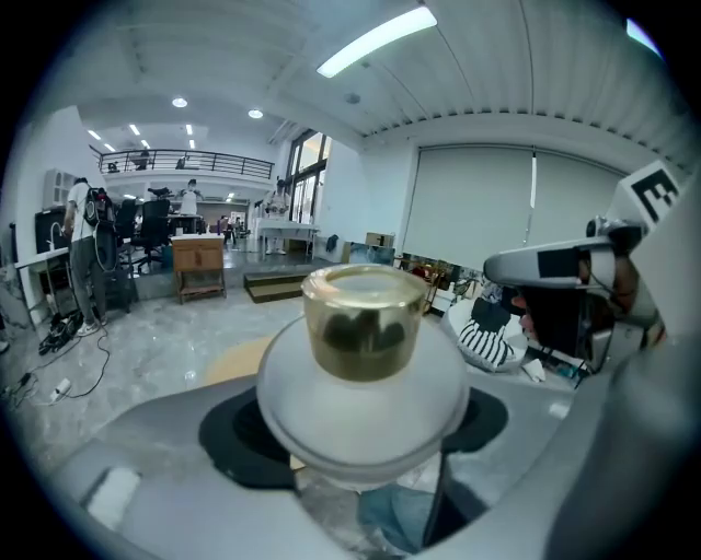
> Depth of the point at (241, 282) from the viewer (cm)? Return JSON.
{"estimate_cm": 204.2}
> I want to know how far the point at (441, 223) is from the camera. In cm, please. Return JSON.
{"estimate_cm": 205.5}
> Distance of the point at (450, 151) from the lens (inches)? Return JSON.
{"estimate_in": 69.0}
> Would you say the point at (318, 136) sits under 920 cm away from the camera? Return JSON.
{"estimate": true}
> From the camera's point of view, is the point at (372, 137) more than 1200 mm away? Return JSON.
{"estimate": true}
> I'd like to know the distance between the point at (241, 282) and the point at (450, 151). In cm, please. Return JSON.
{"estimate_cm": 345.7}
